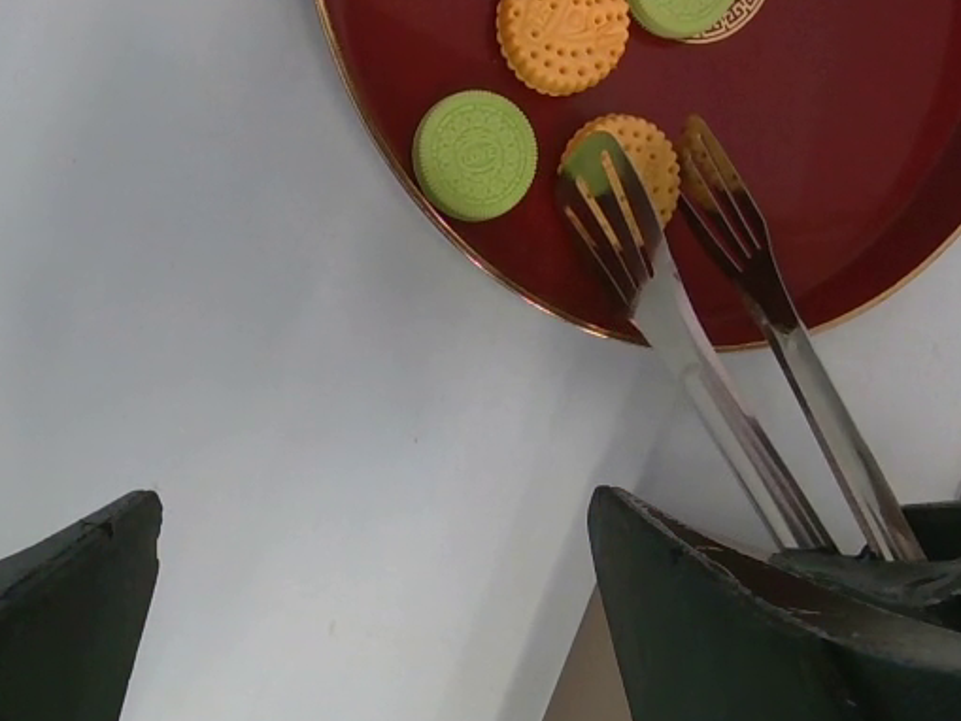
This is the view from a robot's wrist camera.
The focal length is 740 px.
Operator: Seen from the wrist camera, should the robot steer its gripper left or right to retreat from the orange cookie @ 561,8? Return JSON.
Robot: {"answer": "left"}
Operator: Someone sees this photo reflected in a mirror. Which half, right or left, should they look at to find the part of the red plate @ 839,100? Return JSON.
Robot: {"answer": "left"}
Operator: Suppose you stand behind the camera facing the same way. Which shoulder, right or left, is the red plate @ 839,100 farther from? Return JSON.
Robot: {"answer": "left"}
